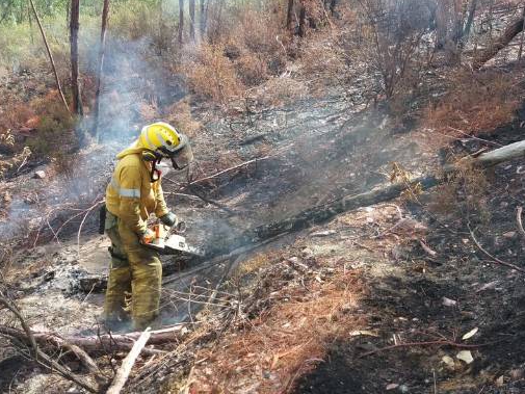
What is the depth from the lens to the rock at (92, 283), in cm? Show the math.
Opposite edges: (77, 285), (106, 284)
Actual span across the view ≈ 29.0 cm
Span in pixels = √((106 - 77)² + (285 - 284)²) = 29 px
Focal length ≈ 560 px
Depth = focal length × actual span / span in pixels = 560 × 29.0 / 29 = 560.0 cm
